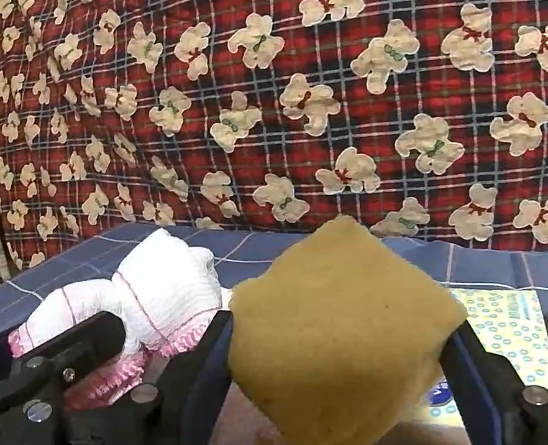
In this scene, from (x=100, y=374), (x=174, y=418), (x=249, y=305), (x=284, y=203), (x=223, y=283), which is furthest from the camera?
(x=284, y=203)

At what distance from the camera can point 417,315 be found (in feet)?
0.320

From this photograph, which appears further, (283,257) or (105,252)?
(105,252)

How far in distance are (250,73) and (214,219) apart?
0.231 m

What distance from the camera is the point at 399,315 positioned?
0.099m

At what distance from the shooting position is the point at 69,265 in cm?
48.8

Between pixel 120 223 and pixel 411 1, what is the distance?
61.9 centimetres

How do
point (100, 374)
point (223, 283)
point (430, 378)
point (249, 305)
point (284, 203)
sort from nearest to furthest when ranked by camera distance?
point (430, 378) → point (249, 305) → point (100, 374) → point (223, 283) → point (284, 203)

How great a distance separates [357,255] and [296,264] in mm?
20

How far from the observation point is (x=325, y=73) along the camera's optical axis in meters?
0.410

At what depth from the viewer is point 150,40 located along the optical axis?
1.626 ft

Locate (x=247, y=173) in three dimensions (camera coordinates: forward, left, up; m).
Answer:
(0.506, 0.036, 0.064)

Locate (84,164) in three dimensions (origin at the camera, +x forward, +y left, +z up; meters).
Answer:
(0.701, 0.389, 0.114)

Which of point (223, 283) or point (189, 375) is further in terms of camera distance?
point (223, 283)

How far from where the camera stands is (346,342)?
99 mm

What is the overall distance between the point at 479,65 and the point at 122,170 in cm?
58.2

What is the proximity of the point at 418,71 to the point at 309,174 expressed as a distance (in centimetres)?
18.2

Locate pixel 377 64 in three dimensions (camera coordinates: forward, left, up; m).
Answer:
(0.383, -0.109, 0.174)

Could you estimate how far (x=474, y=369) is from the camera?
0.259ft

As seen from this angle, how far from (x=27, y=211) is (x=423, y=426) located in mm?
948

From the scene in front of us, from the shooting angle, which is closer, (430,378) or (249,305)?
(430,378)

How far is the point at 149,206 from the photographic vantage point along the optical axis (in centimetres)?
64.6

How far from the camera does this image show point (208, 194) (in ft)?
1.822
